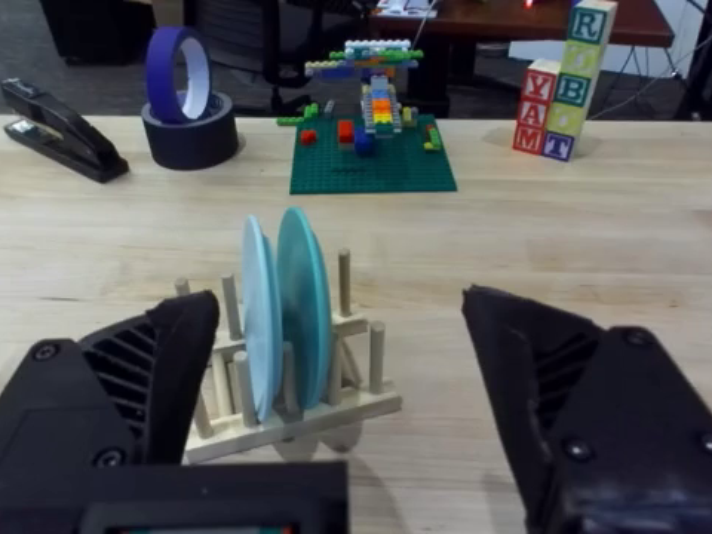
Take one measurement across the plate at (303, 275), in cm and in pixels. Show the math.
Real size ≈ 10.5 cm
Edge pixels: (296, 207), (314, 405)
Size in the image = √((314 − 296)² + (405 − 207)²) = 199 px
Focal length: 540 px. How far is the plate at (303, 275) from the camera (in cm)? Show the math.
Depth = focal length × real size ÷ size in the image = 540 × 10.5 ÷ 199 = 28.5 cm
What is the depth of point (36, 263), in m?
0.447
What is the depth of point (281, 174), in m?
0.548
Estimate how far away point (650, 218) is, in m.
0.479
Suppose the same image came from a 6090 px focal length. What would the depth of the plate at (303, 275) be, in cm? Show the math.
Depth = focal length × real size ÷ size in the image = 6090 × 10.5 ÷ 199 = 321.3 cm
